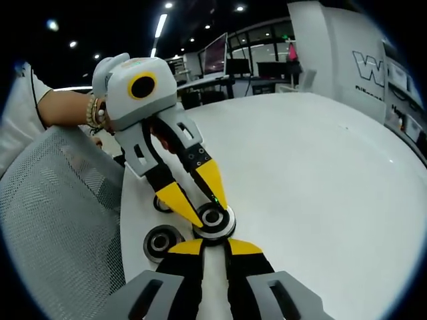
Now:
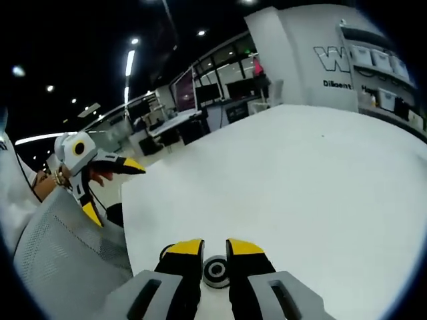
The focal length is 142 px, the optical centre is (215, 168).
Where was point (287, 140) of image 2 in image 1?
[311, 121]
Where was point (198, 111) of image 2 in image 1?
[226, 75]
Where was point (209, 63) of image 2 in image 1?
[244, 39]
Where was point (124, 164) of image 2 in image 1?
moved
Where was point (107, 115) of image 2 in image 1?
hidden
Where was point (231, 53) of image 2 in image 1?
[267, 34]
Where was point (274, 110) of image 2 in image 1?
[301, 95]
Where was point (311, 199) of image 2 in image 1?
[328, 177]
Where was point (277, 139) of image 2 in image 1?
[301, 117]
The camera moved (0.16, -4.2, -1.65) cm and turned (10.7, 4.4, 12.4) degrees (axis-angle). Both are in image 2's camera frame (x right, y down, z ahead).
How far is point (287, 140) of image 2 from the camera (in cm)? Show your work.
Same point in image 1: (311, 121)
Lens distortion: too large to triangulate
Depth by eye ≈ 39.3 cm
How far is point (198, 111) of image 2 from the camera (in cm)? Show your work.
Same point in image 1: (226, 75)
Lens distortion: too large to triangulate
Depth by eye ≈ 62.4 cm
